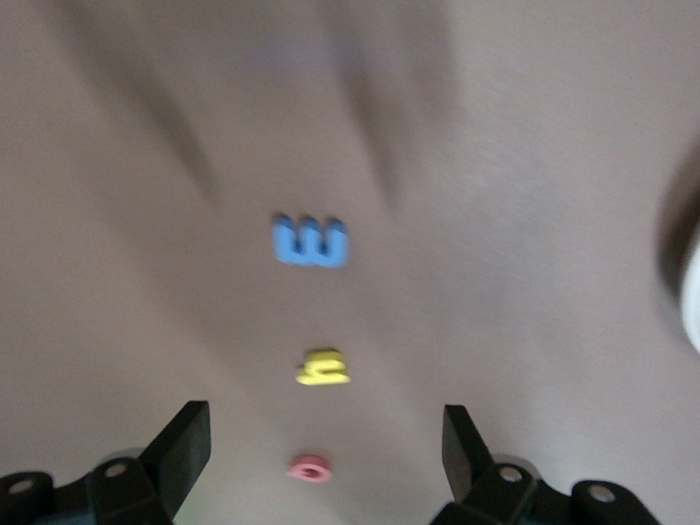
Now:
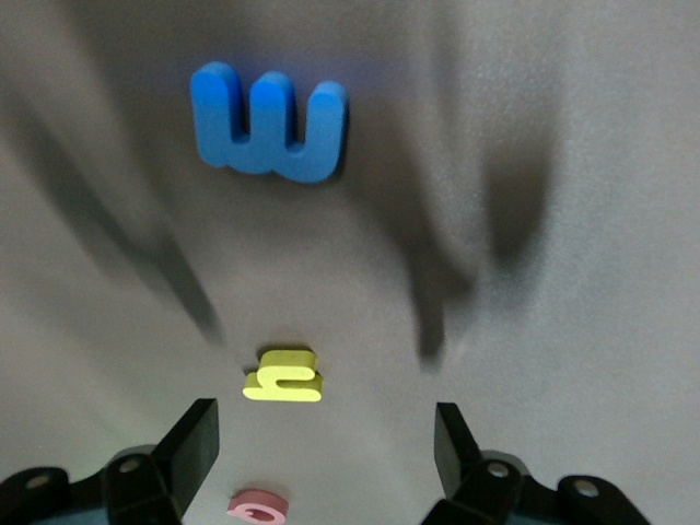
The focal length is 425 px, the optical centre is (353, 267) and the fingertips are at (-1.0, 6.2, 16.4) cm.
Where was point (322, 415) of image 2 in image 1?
[353, 391]
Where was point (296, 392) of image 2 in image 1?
[334, 377]
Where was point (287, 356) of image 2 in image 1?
[322, 355]
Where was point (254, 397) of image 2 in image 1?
[305, 383]
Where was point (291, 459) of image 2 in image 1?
[332, 427]
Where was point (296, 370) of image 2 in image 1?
[332, 363]
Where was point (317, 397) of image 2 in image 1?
[348, 380]
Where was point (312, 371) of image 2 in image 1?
[343, 363]
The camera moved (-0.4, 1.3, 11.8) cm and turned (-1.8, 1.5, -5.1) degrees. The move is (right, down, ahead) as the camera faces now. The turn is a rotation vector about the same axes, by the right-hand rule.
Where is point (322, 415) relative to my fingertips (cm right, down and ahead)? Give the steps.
In image 1: (353, 391)
Lens distortion: small
Without the rotation = (353, 391) rotated by (1.8, -1.5, 5.1) degrees = (332, 376)
Parallax in y = 376 - 415 = -39 px
Pixels from centre = 376 - 267 = 109 px
Depth = (focal length * move down - pixels from centre * move ahead) / parallax = (425 * 1.3 - 109 * 11.8) / (-39) = (552.5 - 1286.2) / (-39) = -733.7 / (-39) = 18.8 cm
Right of the camera = (x - centre x) * depth / focal length = (322 - 353) * 18.8 / 425 = -1.4 cm
Down from the camera = (y - centre y) * depth / focal length = (415 - 267) * 18.8 / 425 = 6.5 cm
Offset = (right, down, depth) - fingertips = (-1.4, 6.5, 18.8) - (-1.0, 6.2, 16.4) = (-0.4, 0.3, 2.4) cm
Between the fingers? no
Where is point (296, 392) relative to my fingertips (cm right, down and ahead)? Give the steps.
In image 1: (334, 377)
Lens distortion: small
Without the rotation = (334, 377) rotated by (1.8, -1.5, 5.1) degrees = (314, 360)
Parallax in y = 360 - 392 = -32 px
Pixels from centre = 360 - 267 = 93 px
Depth = (focal length * move down - pixels from centre * move ahead) / parallax = (425 * 1.3 - 93 * 11.8) / (-32) = (552.5 - 1097.4) / (-32) = -544.9 / (-32) = 17.0 cm
Right of the camera = (x - centre x) * depth / focal length = (296 - 353) * 17.0 / 425 = -2.3 cm
Down from the camera = (y - centre y) * depth / focal length = (392 - 267) * 17.0 / 425 = 5.0 cm
Offset = (right, down, depth) - fingertips = (-2.3, 5.0, 17.0) - (-1.0, 6.2, 16.4) = (-1.3, -1.2, 0.6) cm
Between the fingers? maybe
